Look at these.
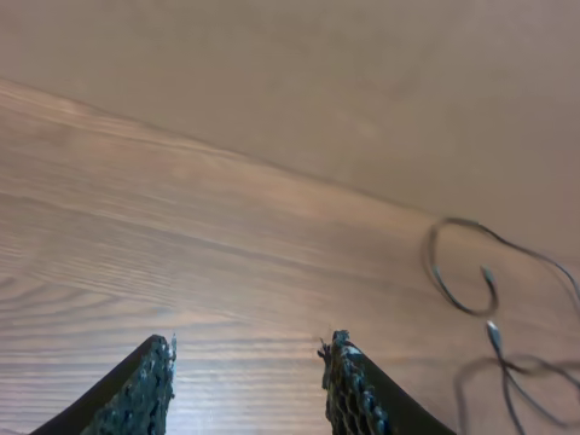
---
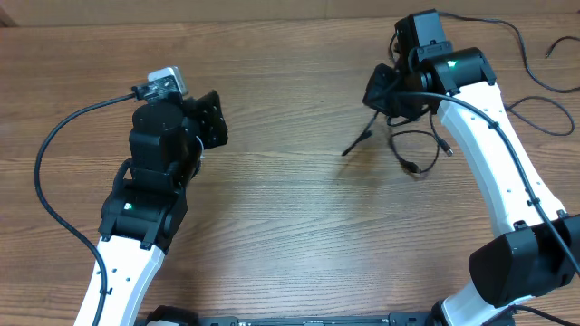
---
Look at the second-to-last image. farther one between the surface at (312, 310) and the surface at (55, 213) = The surface at (312, 310)
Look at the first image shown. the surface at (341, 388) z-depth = 0.09 m
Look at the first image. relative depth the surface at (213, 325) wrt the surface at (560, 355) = -0.23 m
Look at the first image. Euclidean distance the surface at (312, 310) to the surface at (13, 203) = 0.35 m
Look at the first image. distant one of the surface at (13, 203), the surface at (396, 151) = The surface at (396, 151)
